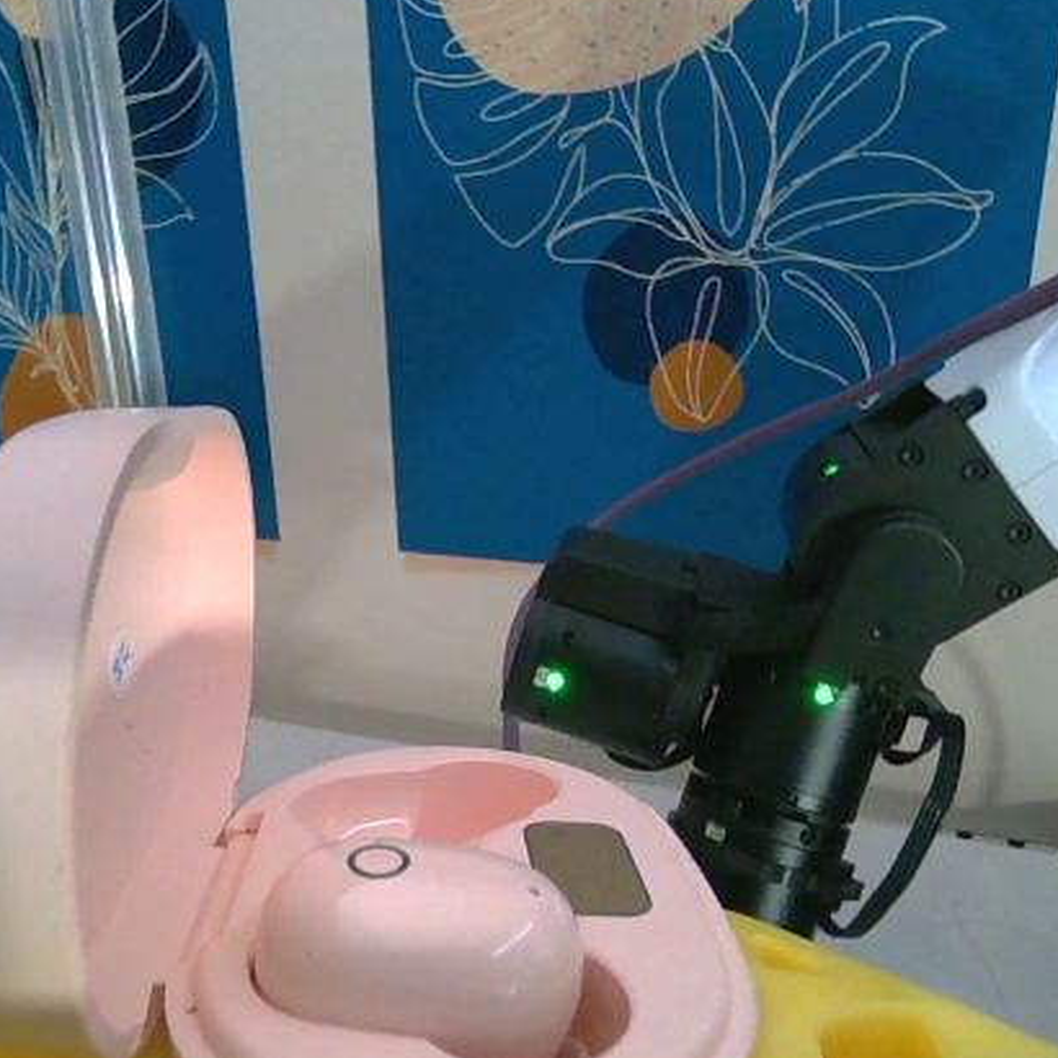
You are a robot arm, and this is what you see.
**Question:** Answer right or left: where is the peach-pink earbud relative to the peach-pink pebble-shaped charging case near 29,672 in the photo?
**Answer:** right

**Question:** Toward the peach-pink earbud in the image: is the peach-pink pebble-shaped charging case near 29,672 moved up or down?
**Answer:** down

**Question:** What horizontal direction, left or right, takes the peach-pink earbud to the lid in this picture?
**Answer:** left

**Question:** If the lid stays put, does the peach-pink pebble-shaped charging case near 29,672 need a nudge closer to the camera or farther from the camera to meet it?
**Answer:** farther

